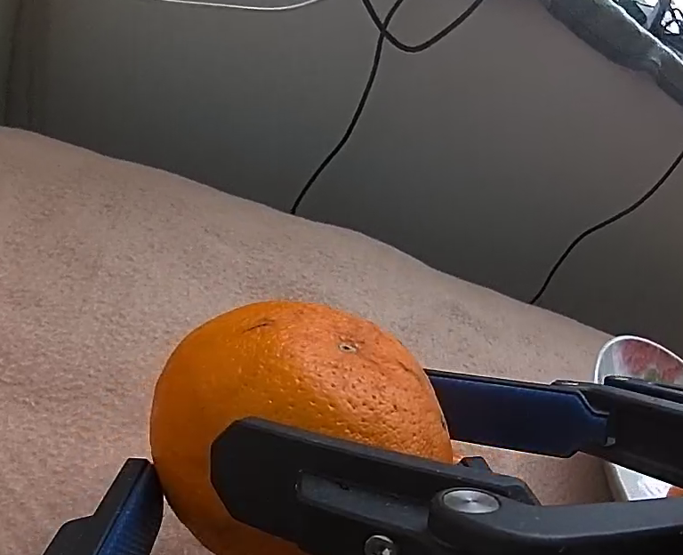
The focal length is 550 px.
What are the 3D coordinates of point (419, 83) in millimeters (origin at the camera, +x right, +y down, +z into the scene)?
(58, -144, 384)

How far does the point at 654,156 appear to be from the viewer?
1.392ft

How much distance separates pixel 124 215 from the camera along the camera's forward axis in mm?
240

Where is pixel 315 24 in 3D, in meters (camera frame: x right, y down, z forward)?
(-0.016, -0.179, 0.357)

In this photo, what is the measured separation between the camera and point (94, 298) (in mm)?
198

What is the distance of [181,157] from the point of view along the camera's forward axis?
16.39 inches

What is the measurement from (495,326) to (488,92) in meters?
0.192

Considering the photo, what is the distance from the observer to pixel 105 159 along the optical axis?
0.263 metres

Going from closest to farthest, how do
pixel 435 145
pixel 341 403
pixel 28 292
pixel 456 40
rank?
1. pixel 341 403
2. pixel 28 292
3. pixel 456 40
4. pixel 435 145

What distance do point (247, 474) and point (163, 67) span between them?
364mm

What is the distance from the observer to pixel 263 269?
0.250 m

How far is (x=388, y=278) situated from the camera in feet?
0.934

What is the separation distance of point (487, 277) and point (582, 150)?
149 mm

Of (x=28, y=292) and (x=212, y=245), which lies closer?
(x=28, y=292)

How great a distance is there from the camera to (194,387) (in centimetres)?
10.4

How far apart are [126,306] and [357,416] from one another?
13.3cm

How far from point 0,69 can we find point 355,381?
403 millimetres

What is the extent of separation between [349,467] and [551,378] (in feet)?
0.794

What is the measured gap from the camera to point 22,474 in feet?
0.447

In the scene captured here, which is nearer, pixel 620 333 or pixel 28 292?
pixel 28 292

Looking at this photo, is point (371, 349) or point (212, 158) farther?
point (212, 158)

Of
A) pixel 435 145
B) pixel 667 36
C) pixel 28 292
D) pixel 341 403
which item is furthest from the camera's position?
pixel 667 36

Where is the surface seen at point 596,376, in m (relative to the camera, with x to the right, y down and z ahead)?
(0.126, 0.046, 0.246)
